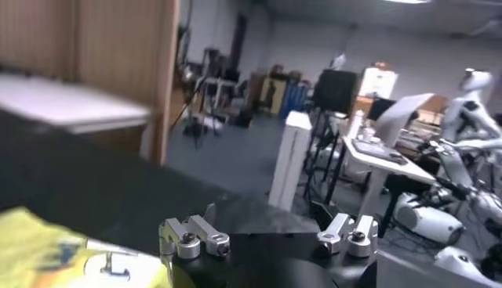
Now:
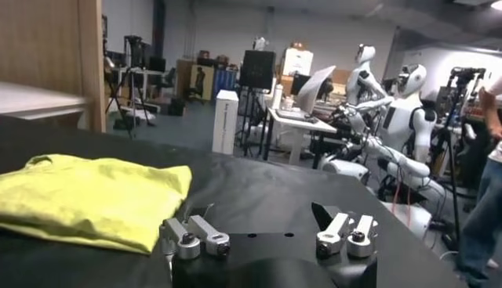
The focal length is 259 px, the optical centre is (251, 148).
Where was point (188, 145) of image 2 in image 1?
[250, 161]
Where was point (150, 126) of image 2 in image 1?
[216, 136]
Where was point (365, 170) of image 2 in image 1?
[458, 223]
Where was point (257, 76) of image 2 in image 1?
[334, 98]
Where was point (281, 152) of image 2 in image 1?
[349, 182]
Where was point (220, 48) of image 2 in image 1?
[295, 62]
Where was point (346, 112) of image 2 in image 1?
[439, 149]
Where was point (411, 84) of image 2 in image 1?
out of view
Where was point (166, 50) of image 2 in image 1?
[242, 62]
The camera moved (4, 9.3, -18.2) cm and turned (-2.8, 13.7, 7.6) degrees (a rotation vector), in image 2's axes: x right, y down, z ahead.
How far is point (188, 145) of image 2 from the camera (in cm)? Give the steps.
Match in image 1: (250, 161)
Lens distortion: small
With the camera's turn undone = (250, 161) rotated by (2.8, -13.7, -7.6) degrees = (188, 153)
Parallax in y = 153 - 145 = 8 px, too small to triangulate
Estimated depth ≈ 341.9 cm
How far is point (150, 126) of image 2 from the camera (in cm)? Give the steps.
Match in image 1: (216, 136)
Lens distortion: small
With the camera's turn undone = (216, 136) rotated by (2.8, -13.7, -7.6) degrees = (147, 131)
Parallax in y = 131 - 126 = 5 px, too small to triangulate
Estimated depth ≈ 399.8 cm
